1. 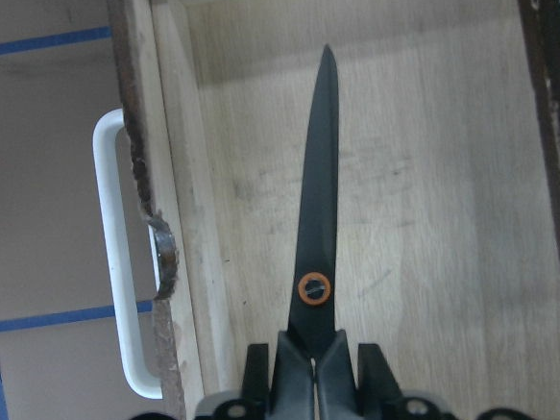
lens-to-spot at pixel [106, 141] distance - 25.4cm
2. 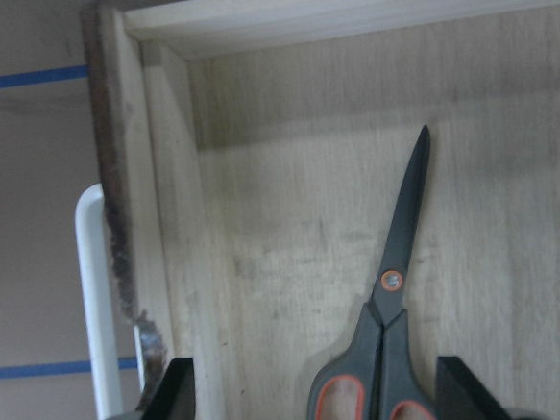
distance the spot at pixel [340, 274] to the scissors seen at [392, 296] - 2.9cm
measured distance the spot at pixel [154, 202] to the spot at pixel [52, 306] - 22.5cm
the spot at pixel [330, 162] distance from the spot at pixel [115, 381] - 16.3cm
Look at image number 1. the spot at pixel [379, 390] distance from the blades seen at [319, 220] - 5.4cm
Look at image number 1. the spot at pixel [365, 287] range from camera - 27.4cm
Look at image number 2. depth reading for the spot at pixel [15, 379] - 37.6cm
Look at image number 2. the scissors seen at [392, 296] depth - 23.1cm
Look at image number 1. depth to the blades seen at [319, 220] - 14.6cm
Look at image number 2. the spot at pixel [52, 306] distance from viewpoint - 37.2cm
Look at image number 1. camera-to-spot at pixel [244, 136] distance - 28.1cm
